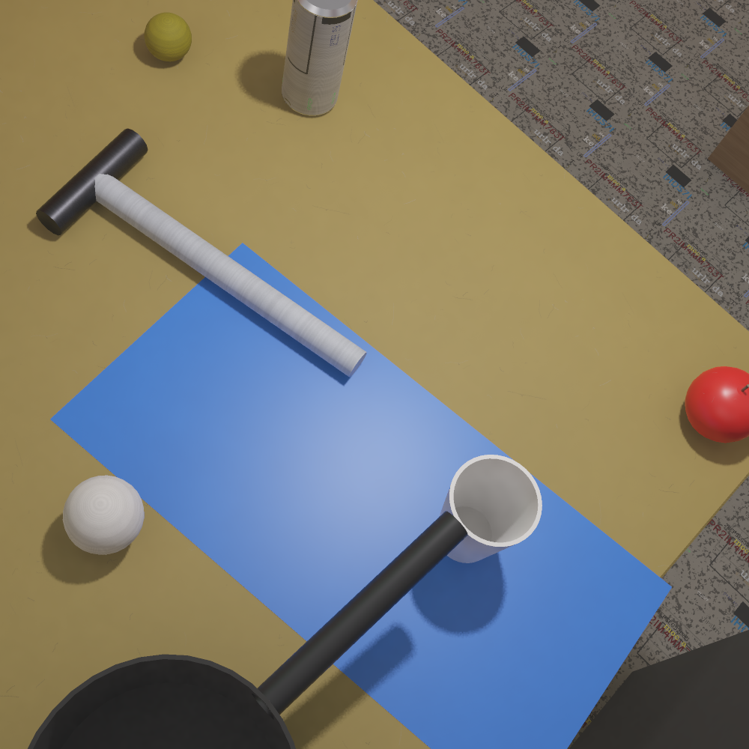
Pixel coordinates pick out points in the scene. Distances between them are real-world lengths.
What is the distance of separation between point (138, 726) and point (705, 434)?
50.2cm

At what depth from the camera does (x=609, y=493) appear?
83.1 cm

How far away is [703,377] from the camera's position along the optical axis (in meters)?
0.840

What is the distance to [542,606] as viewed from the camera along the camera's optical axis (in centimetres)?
78.1

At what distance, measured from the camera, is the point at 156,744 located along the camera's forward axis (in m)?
0.691

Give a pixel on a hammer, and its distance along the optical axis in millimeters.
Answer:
[188, 247], 831 millimeters

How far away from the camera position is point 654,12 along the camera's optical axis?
221.9cm

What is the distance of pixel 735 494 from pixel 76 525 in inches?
53.52

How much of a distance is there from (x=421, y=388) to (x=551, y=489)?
0.444 ft

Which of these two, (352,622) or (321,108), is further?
(321,108)

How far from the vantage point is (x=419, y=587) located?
77.1 centimetres

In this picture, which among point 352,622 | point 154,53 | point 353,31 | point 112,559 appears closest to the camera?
point 352,622

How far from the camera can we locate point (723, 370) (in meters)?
0.837

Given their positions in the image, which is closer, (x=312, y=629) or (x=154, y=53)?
(x=312, y=629)

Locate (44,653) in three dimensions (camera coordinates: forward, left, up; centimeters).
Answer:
(70.7, 23.2, -19.6)

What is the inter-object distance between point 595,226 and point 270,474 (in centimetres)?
39.1

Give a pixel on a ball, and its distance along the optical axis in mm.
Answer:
[168, 37], 901 mm

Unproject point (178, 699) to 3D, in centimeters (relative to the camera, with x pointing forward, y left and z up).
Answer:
(70.6, 13.7, -22.8)

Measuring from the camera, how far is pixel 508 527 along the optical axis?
76.2 centimetres
